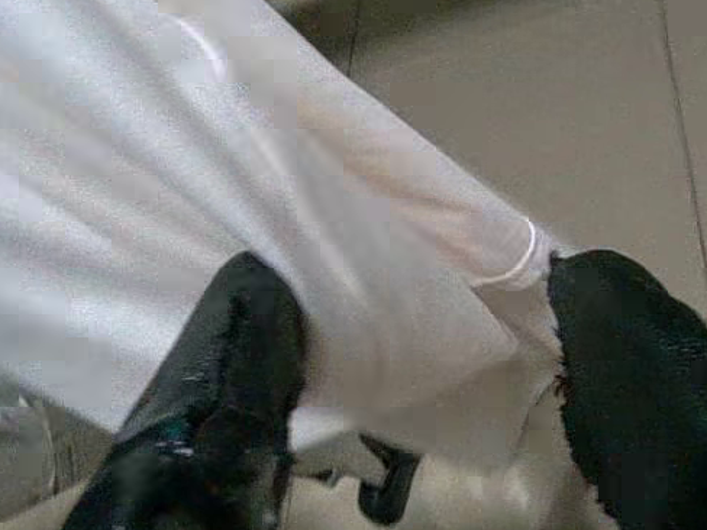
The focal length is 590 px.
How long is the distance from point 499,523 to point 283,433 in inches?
27.61

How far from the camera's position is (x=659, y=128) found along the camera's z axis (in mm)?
749

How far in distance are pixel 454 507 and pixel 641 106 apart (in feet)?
1.926

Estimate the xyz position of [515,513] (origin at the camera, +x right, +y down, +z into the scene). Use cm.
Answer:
(18.8, 28.8, 67.8)

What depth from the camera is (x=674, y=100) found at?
0.751 metres

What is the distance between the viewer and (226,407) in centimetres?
6.5

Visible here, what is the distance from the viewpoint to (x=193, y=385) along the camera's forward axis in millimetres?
65

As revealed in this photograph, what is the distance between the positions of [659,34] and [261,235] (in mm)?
902

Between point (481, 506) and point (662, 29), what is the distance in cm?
69.9

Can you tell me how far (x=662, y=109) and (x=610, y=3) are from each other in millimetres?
216

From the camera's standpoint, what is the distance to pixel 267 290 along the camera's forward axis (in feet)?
0.270

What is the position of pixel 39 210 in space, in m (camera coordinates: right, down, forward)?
(-0.053, -0.009, 0.102)

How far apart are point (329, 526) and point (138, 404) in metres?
0.811

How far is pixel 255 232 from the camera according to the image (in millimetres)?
91

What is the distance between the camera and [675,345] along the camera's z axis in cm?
6.5

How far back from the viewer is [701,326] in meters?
0.067

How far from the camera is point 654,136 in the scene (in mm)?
748

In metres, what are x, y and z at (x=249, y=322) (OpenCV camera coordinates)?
(-0.013, 0.007, 0.076)
